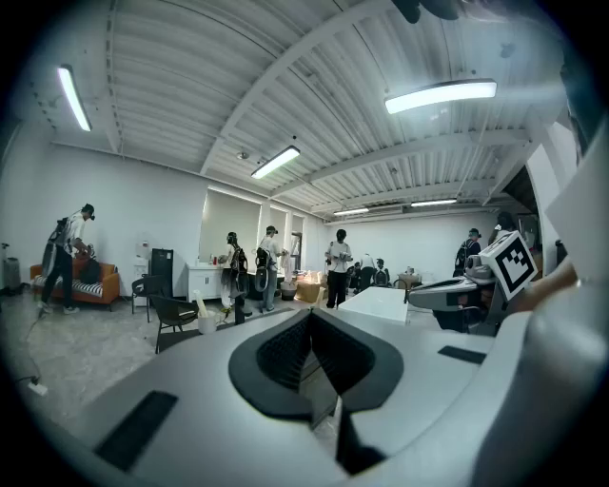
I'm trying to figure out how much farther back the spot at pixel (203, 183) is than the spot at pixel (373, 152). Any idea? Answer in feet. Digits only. 2.1
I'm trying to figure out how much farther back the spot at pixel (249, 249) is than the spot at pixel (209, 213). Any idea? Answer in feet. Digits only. 2.7
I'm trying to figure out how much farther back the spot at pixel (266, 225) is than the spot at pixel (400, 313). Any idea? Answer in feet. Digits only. 9.3
